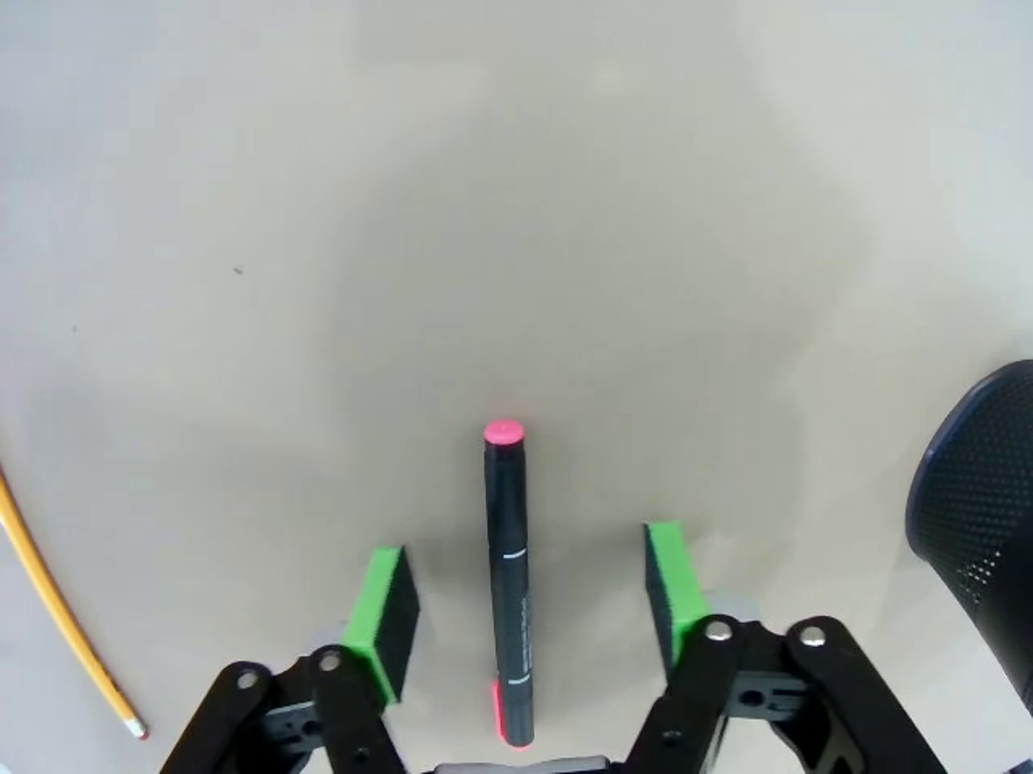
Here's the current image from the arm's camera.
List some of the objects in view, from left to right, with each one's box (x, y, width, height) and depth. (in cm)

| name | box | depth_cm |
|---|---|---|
| black marker pen | [484, 419, 50, 328] | 13.3 |
| black mesh pen holder | [907, 360, 126, 354] | 12.9 |

